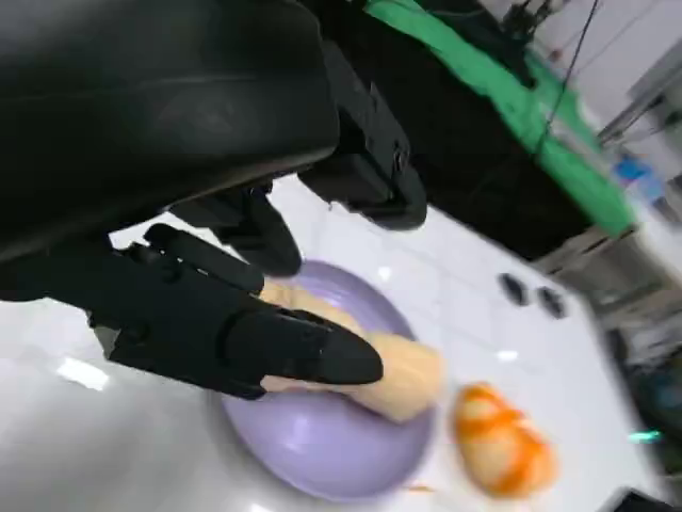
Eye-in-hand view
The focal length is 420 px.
As seen in the photo, which lies farther from the camera: the plate @ (x=320, y=458) or the spot at pixel (x=459, y=120)?
Answer: The spot at pixel (x=459, y=120).
Calculate the distance from the spot at pixel (x=585, y=85) to the plate @ (x=320, y=458). Use mm.
Answer: 1367 mm.
Compute the depth of the spot at pixel (x=606, y=99) in camera coordinates. Use mm.
Answer: 1264 mm.
Which has the larger distance to the camera, the spot at pixel (x=472, y=433) or the spot at pixel (x=526, y=142)?
Answer: The spot at pixel (x=526, y=142).
Roughly how far is the spot at pixel (x=472, y=433) from the spot at pixel (x=452, y=483) in the actual scene, in mm?
Answer: 44 mm.
What depth does the camera see the spot at pixel (x=452, y=483) at, in mm?
Answer: 335 mm.
Work out which of the spot at pixel (x=82, y=447) and the spot at pixel (x=585, y=85) is closer to the camera.
Answer: The spot at pixel (x=82, y=447).
What's the spatial distance between the spot at pixel (x=459, y=120) and the spot at pixel (x=82, y=447), in mm?
Answer: 741 mm.
